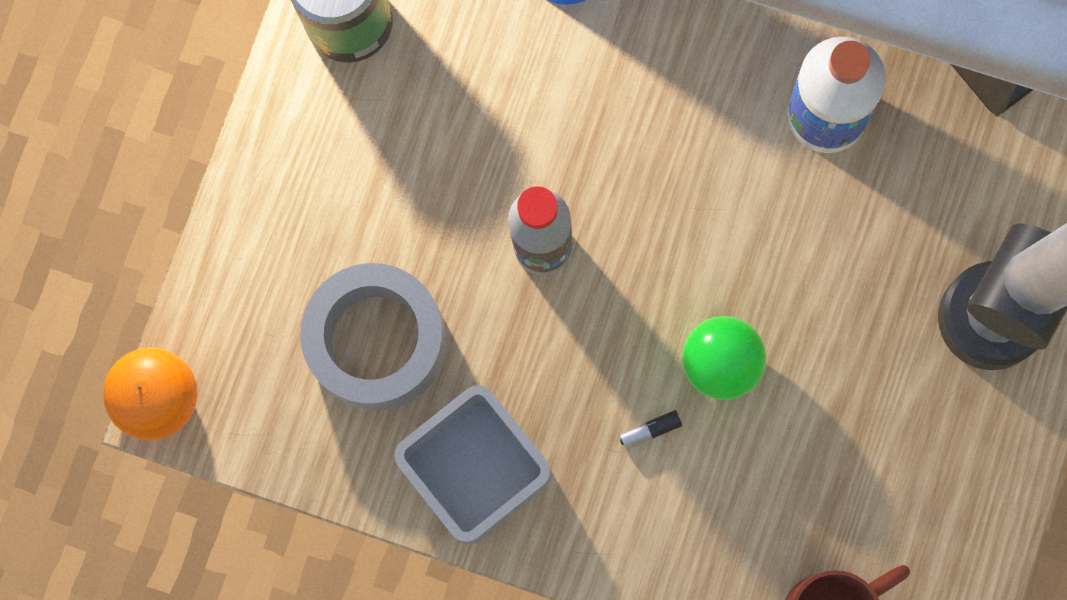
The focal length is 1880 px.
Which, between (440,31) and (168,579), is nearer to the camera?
(440,31)

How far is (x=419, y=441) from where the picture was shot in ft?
4.93

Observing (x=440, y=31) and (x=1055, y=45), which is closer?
(x=1055, y=45)

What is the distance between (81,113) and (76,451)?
417 millimetres

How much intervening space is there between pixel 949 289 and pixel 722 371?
0.655 feet

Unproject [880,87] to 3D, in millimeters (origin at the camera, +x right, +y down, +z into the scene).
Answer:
(269, -165, 1458)

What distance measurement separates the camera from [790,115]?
1548 mm

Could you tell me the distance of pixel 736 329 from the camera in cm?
148.0

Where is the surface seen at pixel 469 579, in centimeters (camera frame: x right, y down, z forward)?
(-7.4, 32.6, 219.9)

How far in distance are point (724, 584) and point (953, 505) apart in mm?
195

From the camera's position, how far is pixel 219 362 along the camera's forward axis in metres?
1.55

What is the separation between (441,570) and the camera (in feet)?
7.22

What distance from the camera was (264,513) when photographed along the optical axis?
2.22 meters

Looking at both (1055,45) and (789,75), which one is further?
(789,75)

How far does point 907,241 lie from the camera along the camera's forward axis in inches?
60.94

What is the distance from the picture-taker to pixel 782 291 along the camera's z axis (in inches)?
60.81

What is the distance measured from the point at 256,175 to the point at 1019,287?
2.077 feet
